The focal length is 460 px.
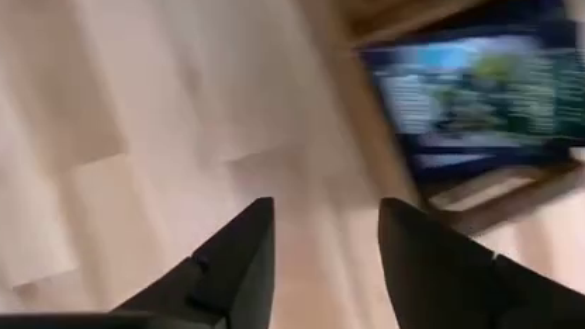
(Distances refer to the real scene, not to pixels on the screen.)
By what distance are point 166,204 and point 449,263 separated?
0.595ft

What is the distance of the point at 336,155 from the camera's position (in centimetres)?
23.2

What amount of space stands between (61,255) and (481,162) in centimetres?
20.4

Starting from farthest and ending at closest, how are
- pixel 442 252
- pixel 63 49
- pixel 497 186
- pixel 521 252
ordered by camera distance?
pixel 521 252 → pixel 63 49 → pixel 497 186 → pixel 442 252

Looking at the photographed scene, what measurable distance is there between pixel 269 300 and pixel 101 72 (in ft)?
0.544

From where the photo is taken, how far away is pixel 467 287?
65 mm

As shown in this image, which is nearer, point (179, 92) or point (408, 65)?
point (408, 65)

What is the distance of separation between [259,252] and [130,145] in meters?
0.165

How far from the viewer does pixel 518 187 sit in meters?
0.180

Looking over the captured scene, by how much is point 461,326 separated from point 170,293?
0.042 meters

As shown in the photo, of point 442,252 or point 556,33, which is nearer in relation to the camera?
point 442,252

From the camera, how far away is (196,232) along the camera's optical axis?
235 mm

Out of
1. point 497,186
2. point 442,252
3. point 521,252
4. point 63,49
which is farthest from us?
point 521,252

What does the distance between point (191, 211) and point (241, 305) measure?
0.562 ft

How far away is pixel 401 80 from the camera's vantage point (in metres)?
0.177

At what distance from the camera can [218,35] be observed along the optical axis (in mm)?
217

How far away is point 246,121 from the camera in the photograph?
0.740 feet

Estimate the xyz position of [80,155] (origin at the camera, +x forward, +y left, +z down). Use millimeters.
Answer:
(223, 104, -5)

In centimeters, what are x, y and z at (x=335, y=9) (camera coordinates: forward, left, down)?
(18.3, -1.7, -6.4)

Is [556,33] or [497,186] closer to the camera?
[556,33]

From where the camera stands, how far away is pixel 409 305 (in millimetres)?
88

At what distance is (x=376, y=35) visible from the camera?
0.176 meters

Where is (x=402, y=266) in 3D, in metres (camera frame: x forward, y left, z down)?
(0.090, -0.021, 0.020)
